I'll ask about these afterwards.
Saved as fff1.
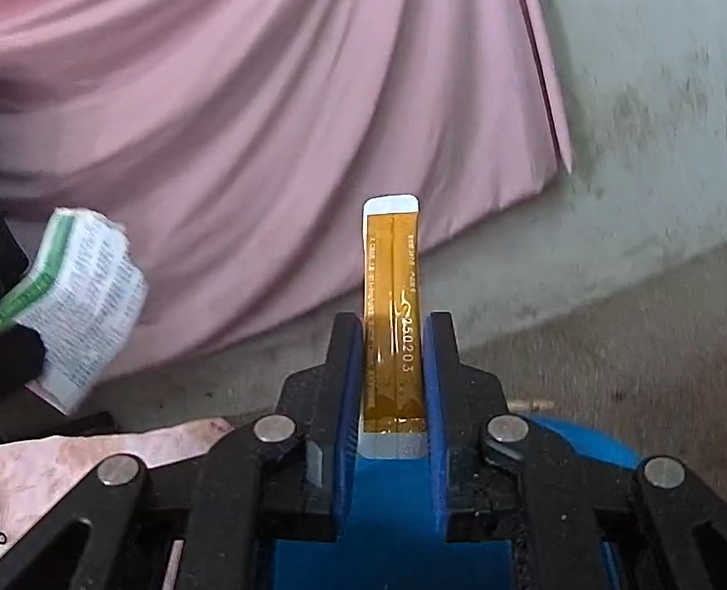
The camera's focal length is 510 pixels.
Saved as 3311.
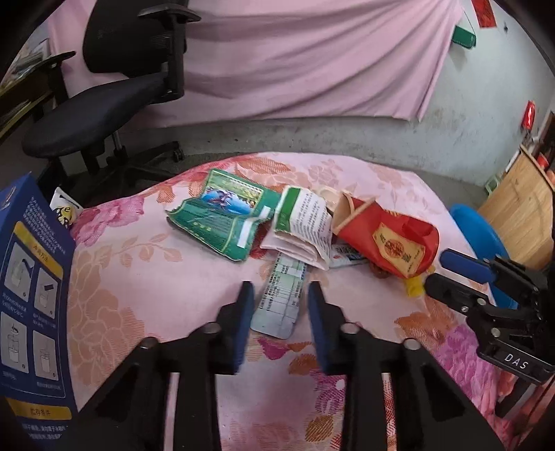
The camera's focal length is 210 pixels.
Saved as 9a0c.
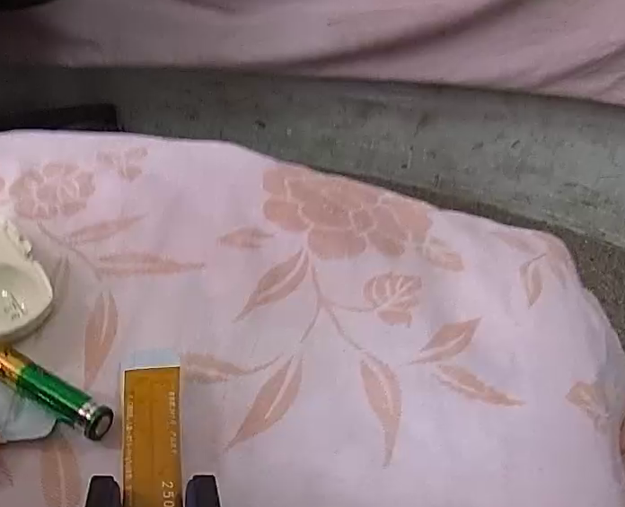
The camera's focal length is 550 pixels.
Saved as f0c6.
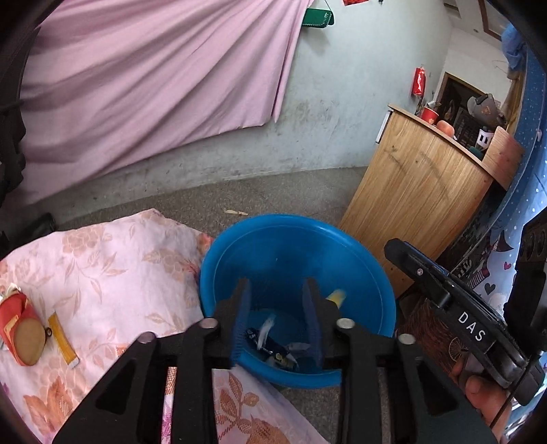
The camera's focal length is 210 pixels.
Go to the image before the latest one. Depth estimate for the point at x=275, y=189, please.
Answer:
approx. 20.7 centimetres
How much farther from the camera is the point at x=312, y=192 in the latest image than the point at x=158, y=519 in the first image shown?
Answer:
133.1 centimetres
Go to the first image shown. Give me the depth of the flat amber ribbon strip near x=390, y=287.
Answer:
approx. 13.3 centimetres
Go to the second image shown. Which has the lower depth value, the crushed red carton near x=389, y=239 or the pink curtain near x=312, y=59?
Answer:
the crushed red carton
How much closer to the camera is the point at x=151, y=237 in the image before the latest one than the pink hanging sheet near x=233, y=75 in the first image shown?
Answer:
75.5 centimetres
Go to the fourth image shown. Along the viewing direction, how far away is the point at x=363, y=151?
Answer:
approx. 195.3 centimetres
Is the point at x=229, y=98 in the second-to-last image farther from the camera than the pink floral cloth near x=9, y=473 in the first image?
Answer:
yes
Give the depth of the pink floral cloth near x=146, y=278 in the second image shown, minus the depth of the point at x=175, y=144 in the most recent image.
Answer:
-72.1 centimetres
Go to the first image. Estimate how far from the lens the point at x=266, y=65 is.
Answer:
approx. 95.2 centimetres
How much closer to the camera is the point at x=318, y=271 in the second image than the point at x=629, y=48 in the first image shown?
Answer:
94.3 centimetres
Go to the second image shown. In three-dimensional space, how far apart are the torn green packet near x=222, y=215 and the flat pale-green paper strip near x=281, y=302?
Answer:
approx. 7.4 centimetres
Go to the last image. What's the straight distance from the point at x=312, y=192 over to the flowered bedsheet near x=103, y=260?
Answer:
approx. 134.4 centimetres
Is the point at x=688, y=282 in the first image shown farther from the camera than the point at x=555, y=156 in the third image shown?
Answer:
yes
